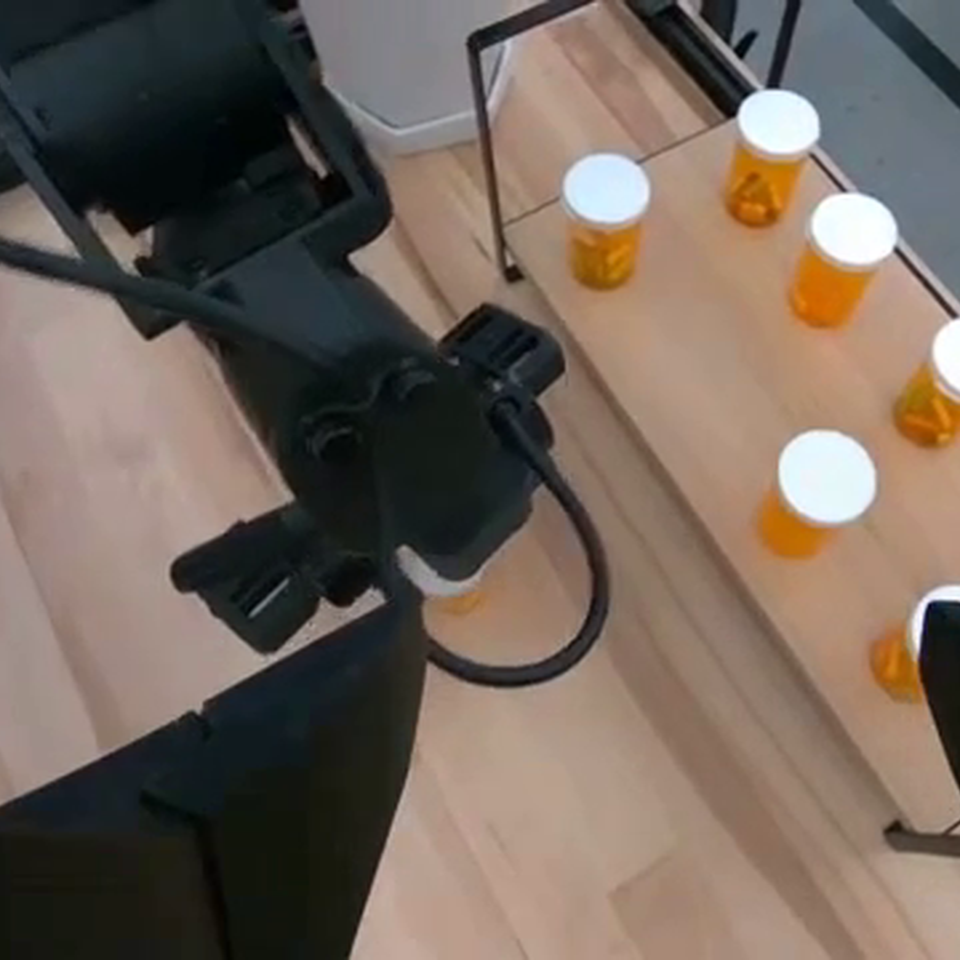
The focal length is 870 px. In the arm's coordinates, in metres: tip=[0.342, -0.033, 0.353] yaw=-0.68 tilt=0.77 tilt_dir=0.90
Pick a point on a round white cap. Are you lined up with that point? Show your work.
Round white cap: pixel (604, 188)
Going straight down, the gripper lands at: (630, 807)
Gap right in the image: about -0.011 m
Gap up in the image: about 0.296 m
Image right, in the arm's axes = (cos(yaw), sin(yaw)) = (cos(-0.68), sin(-0.68)) = (0.778, -0.629)
Image up, in the arm's axes = (-sin(yaw), cos(yaw)) = (0.629, 0.778)
Move = gap right * image right + gap up * image up = -0.011 * (0.778, -0.629) + 0.296 * (0.629, 0.778) = (0.178, 0.237) m
New position = tip + move = (0.342, -0.033) + (0.178, 0.237) = (0.520, 0.204) m
Length of the move = sqrt(0.178^2 + 0.237^2) = 0.296 m
Lined up (within 0.02 m)? 0.296 >= 0.02, so no
